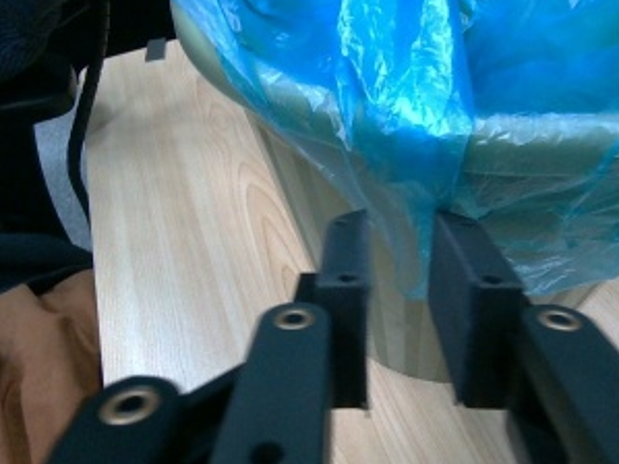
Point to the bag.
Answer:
(539,75)

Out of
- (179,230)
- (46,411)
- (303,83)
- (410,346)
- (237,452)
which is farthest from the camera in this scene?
(179,230)

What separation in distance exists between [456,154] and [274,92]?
38 mm

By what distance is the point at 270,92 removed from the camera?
9.1cm

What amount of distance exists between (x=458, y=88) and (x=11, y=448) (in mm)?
312

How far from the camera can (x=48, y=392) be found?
0.29 meters

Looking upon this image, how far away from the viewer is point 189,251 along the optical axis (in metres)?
0.34

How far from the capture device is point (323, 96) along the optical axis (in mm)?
87

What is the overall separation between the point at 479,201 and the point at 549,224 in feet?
0.07

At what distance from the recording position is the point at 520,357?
2.68 inches

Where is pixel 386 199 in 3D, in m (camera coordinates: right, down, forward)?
(0.017, -0.007, 0.097)

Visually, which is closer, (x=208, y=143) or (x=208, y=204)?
(x=208, y=204)

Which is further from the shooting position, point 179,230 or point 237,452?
point 179,230

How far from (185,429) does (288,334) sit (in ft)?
0.06

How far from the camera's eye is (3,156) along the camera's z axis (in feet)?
1.40

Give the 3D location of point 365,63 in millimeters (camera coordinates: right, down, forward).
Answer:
(11, -33, 87)

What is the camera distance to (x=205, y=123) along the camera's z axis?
43.5 centimetres

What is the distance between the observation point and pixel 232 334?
28.9 centimetres
